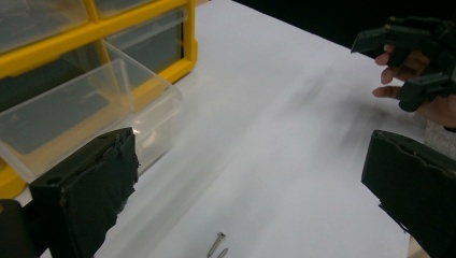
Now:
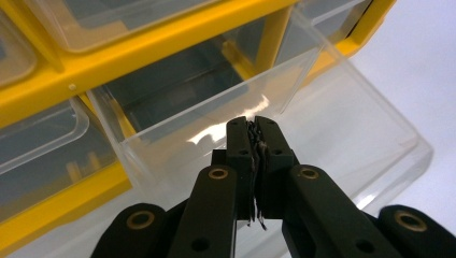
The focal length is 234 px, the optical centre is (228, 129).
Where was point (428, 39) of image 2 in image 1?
[245, 51]
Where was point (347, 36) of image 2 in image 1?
[181, 57]
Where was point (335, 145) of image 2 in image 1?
[186, 126]
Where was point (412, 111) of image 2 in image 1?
[238, 94]
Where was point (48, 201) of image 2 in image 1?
out of view
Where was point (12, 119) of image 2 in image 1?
out of view
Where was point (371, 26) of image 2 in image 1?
[191, 47]
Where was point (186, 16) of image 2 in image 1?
[18, 51]
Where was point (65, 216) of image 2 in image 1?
out of view
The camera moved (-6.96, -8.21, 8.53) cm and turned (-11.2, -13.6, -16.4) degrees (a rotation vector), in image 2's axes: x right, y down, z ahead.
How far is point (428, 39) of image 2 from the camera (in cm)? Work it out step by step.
Same point in image 1: (245, 51)
Lens distortion: small
Without the rotation = (245, 51) rotated by (11.2, 13.6, 16.4) degrees = (339, 8)
Disparity in x = 339 − 428 = -89 px
Pixels from centre = 339 − 228 = 111 px
Depth = (focal length × move right − pixels from centre × move ahead) / disparity = (234 × (-6.96) − 111 × 8.53) / (-89) = (-1628.64 − 946.83) / (-89) = -2575.47 / (-89) = 28.9 cm
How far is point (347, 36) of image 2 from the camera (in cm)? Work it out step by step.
Same point in image 1: (181, 57)
Lens distortion: small
Without the rotation = (181, 57) rotated by (11.2, 13.6, 16.4) degrees = (266, 1)
Disparity in x = 266 − 347 = -81 px
Pixels from centre = 266 − 228 = 38 px
Depth = (focal length × move right − pixels from centre × move ahead) / disparity = (234 × (-6.96) − 38 × 8.53) / (-81) = (-1628.64 − 324.14) / (-81) = -1952.78 / (-81) = 24.1 cm
